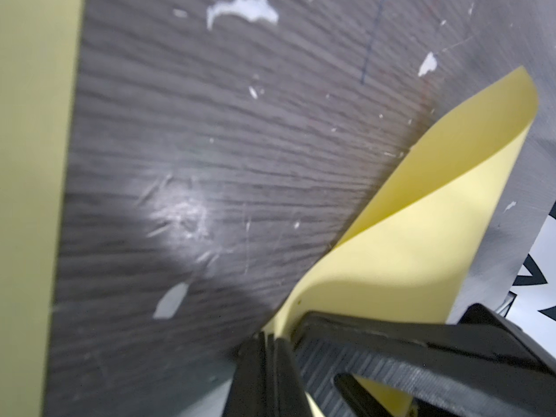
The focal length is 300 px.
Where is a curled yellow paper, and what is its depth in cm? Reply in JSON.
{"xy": [395, 268], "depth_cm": 10.2}
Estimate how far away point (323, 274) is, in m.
0.100
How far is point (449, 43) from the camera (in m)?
0.103
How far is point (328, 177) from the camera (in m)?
0.089
